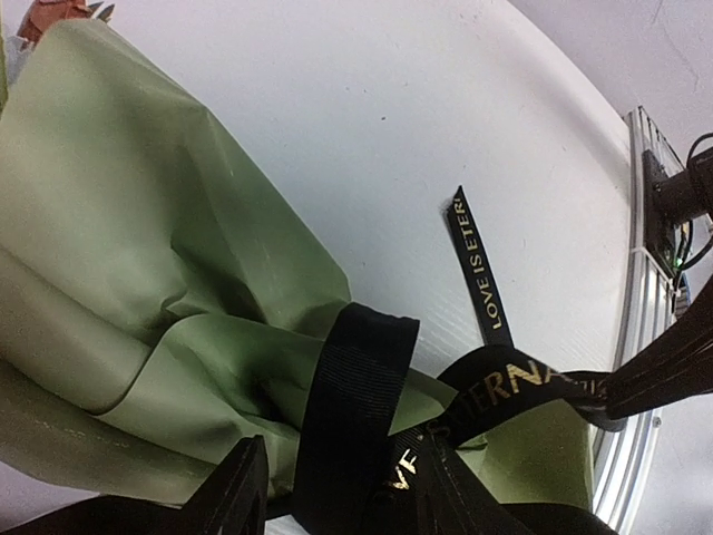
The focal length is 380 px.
- Report the depth value at pixel column 314, row 85.
(A) 24cm
(B) 46cm
(C) 6cm
(D) 12cm
- A
- Range to pixel column 617, row 162?
(A) 58cm
(B) 39cm
(C) 86cm
(D) 26cm
- B
- Pixel column 182, row 48 nearer to the lens than pixel column 526, row 329?
(A) Yes
(B) No
- A
- What's the distance to pixel column 118, row 171 from the camera position?
(A) 11cm
(B) 20cm
(C) 36cm
- A
- Check if pixel column 482, row 466 is closer to camera than pixel column 266, row 169.
(A) Yes
(B) No
- A
- Estimate, in the real 3D scene, the distance from pixel column 617, row 162 to pixel column 182, row 48.
(A) 49cm
(B) 194cm
(C) 98cm
- A
- dist pixel column 482, row 466 to pixel column 526, row 329?
(A) 6cm
(B) 12cm
(C) 3cm
(D) 1cm
- B
